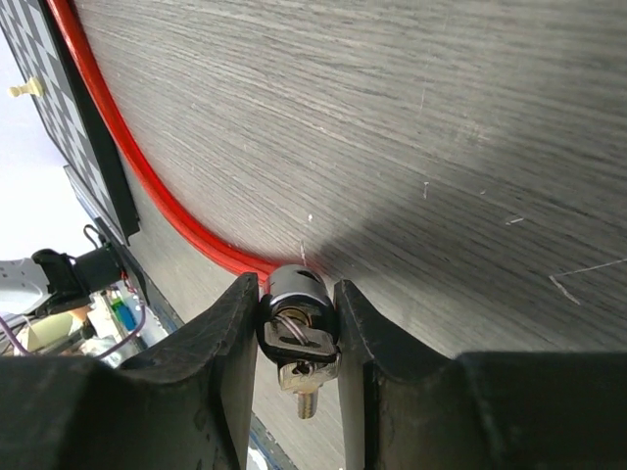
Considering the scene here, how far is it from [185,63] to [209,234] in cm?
11.2

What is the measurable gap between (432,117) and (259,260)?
0.14m

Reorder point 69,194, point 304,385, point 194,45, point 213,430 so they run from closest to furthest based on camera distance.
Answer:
point 213,430 < point 304,385 < point 194,45 < point 69,194

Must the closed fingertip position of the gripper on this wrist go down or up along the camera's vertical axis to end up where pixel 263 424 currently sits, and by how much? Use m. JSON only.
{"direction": "down", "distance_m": 0.166}

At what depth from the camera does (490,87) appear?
91 millimetres

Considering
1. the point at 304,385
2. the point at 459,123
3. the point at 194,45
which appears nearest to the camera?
the point at 459,123

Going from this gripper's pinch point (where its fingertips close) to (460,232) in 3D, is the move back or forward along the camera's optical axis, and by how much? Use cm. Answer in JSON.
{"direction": "back", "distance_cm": 3.5}

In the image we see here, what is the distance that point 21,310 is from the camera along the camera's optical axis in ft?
1.81

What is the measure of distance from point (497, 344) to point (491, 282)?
21 mm

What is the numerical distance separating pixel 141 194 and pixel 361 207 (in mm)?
308

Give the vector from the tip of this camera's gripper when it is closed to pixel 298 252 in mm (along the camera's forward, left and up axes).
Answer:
(43, 2, 10)

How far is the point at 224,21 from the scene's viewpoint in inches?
6.31

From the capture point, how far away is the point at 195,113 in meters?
0.22

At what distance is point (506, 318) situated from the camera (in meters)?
0.11

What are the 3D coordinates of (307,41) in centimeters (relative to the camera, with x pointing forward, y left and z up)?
(12.9, 0.2, 5.9)

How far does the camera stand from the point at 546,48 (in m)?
0.08

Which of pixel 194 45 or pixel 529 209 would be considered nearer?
pixel 529 209

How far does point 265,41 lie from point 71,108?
0.31 metres

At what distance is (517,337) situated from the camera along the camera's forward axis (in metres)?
0.11

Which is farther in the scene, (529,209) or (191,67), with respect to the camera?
(191,67)

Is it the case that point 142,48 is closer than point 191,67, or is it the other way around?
point 191,67

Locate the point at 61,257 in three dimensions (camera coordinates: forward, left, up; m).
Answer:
(0.633, 0.383, -0.033)

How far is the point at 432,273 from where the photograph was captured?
5.09 inches

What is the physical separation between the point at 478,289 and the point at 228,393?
72 mm

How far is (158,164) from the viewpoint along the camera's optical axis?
31.0 cm

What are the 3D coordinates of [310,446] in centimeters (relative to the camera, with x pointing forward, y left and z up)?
(31.3, 0.3, -15.7)

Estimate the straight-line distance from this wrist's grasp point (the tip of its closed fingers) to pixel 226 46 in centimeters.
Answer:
9.8
